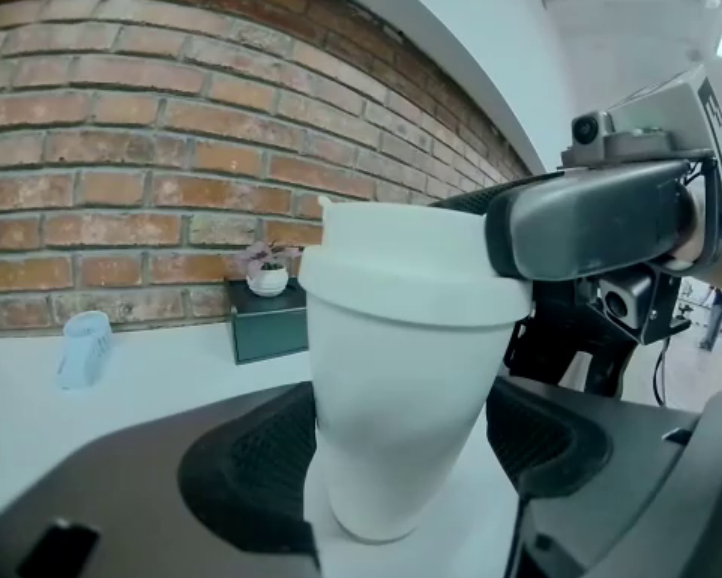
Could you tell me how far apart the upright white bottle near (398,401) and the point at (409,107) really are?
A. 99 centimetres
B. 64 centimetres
B. 64 centimetres
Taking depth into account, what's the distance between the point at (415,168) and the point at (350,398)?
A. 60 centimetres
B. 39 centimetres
A. 60 centimetres
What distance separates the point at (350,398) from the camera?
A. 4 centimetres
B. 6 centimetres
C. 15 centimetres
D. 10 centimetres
B. 6 centimetres
